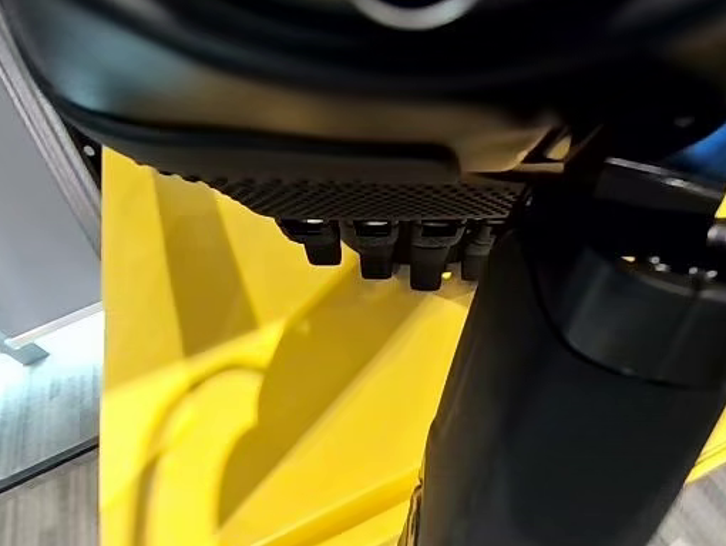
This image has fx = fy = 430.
what is distance of the spot at (170, 107) to the camera
Answer in centimetres.
5.7 centimeters.
Estimate the distance between the camera and the spot at (383, 378). Answer in centimetres.
15.4 centimeters.
Which of the spot at (16, 310) and the spot at (218, 181) is at the front, depth-wise?
The spot at (218, 181).
I want to know how far the spot at (170, 107) is from the spot at (713, 146). Answer in centimetres.
6.5 centimeters.
Along the camera's optical axis, how much farther is the spot at (168, 441) than the spot at (713, 146)? Answer in centimetres.
11.0 centimeters.
How much distance separates the camera from the spot at (353, 298)? Answer in centimetres.
18.2 centimeters.
Measure how far the spot at (218, 181) and the spot at (383, 378) are from each other. Answer in centimetres.
10.1 centimeters.
